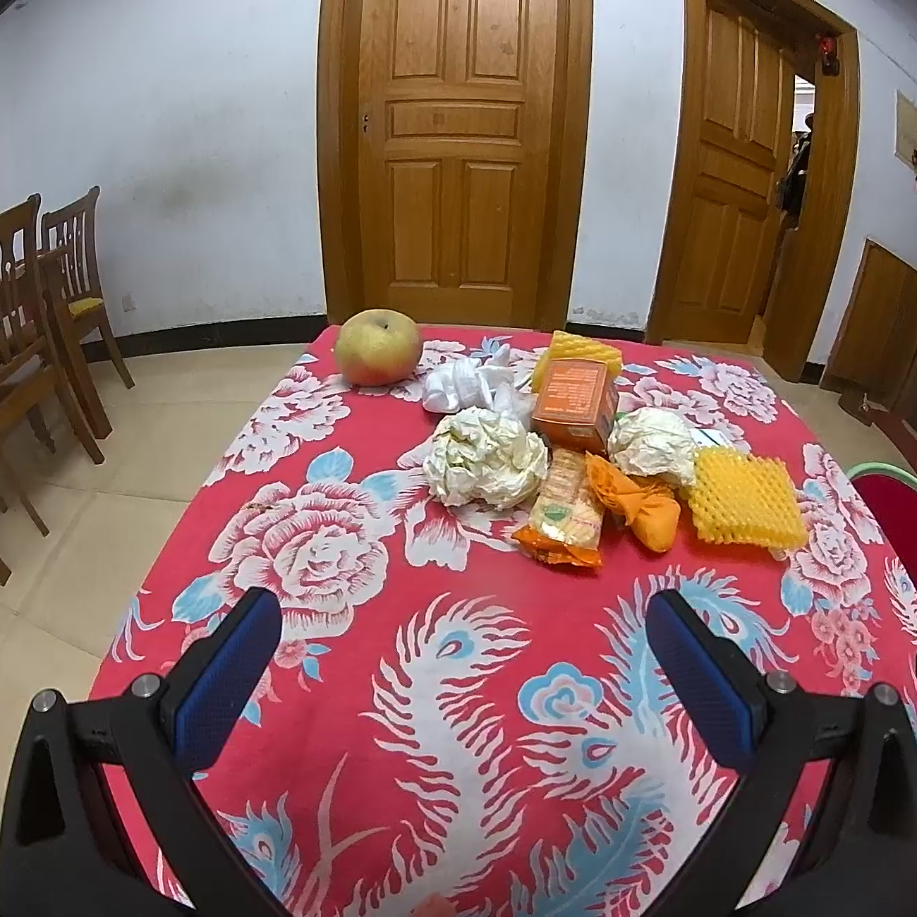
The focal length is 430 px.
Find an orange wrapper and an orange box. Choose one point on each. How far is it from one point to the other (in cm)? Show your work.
Orange wrapper: at (641, 508), depth ≈ 23.5 cm
Orange box: at (575, 409), depth ≈ 26.9 cm
Gap across the image ≈ 6.8 cm
Depth gap = 26.9 - 23.5 = 3.4 cm
Distance = sqrt(gap across the image^2 + depth gap^2) = sqrt(6.8^2 + 3.4^2) = 7.6 cm
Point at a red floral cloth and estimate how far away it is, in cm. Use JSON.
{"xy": [345, 656], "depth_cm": 18.2}
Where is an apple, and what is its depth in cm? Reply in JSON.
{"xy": [378, 346], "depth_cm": 33.4}
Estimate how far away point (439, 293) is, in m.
1.80
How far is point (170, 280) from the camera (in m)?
1.52
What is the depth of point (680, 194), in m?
1.28
